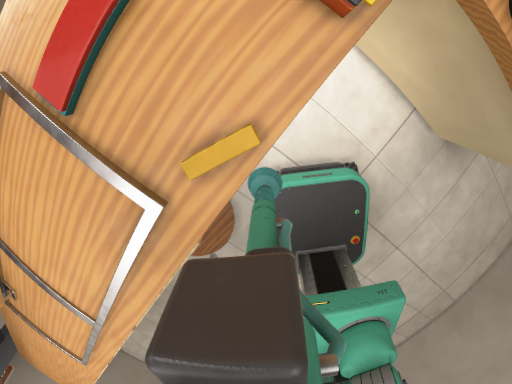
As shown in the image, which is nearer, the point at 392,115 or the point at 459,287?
the point at 392,115

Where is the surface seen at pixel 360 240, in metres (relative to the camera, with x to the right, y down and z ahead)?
(0.537, 0.249, 1.165)

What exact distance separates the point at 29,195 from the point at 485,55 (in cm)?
113.4

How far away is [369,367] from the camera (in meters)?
0.421

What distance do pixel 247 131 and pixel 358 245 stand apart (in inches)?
43.02

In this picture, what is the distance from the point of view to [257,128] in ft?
1.029

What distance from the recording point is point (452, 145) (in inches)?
46.71

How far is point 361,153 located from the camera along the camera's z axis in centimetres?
124.9

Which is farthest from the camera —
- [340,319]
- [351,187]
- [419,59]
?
[351,187]

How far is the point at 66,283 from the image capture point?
0.473 metres

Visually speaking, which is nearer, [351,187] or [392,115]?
[351,187]

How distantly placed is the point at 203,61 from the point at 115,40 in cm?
14.3

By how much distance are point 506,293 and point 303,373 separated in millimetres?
2772

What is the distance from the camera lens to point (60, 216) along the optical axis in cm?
38.7

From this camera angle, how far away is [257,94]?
296 millimetres

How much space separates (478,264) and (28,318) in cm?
324.2

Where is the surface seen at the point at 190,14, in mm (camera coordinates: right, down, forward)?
(-85, -231, 253)

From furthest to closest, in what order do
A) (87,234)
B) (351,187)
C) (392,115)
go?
(392,115) > (351,187) > (87,234)

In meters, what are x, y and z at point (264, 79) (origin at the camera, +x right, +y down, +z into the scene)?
(0.011, -0.142, 0.288)

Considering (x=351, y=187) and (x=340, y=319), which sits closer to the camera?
(x=340, y=319)

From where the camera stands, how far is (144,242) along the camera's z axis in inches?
14.84

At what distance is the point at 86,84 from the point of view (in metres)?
0.289

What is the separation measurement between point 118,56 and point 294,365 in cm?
38.5
